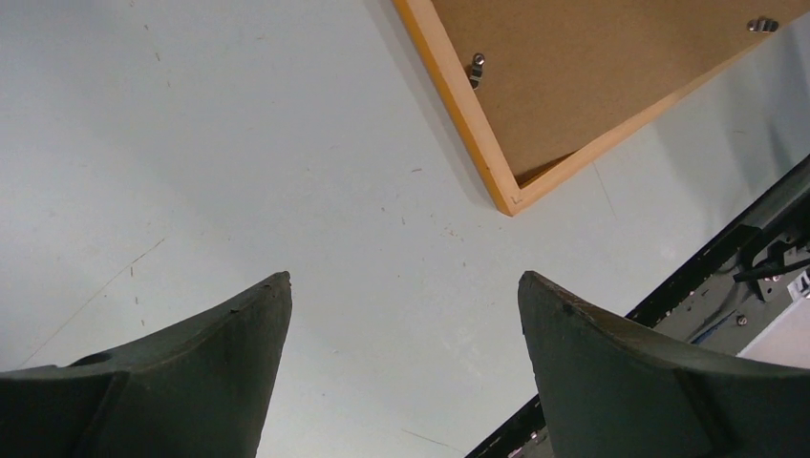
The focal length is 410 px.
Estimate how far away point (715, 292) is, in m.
0.417
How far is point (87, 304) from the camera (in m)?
0.249
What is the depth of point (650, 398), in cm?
6.9
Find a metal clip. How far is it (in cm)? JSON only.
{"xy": [477, 71], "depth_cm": 27.3}
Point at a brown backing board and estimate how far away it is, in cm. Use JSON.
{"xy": [594, 62], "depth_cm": 29.1}
